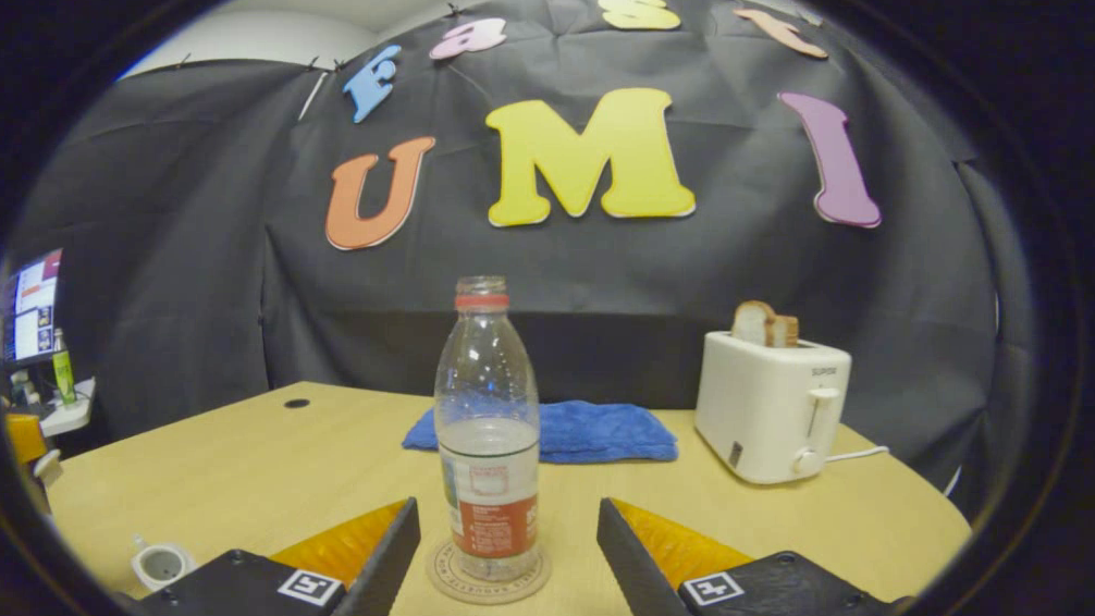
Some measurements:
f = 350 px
Looking at the toaster and the round coaster, the camera sits closer to the round coaster.
From the viewpoint of this photo, the bottle at (488,392) is 160 millimetres away.
The physical width of the bottle at (488,392) comes out to 51 millimetres.
The towel sits 416 millimetres from the camera.
